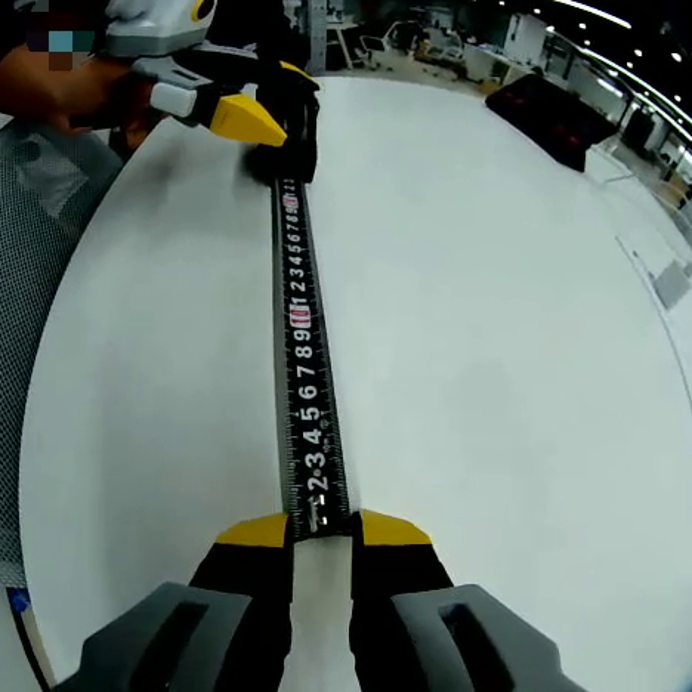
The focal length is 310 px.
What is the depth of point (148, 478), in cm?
13.3
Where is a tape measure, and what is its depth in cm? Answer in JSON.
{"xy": [311, 444], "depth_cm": 11.7}
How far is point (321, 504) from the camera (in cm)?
10.6
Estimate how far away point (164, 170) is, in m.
0.248
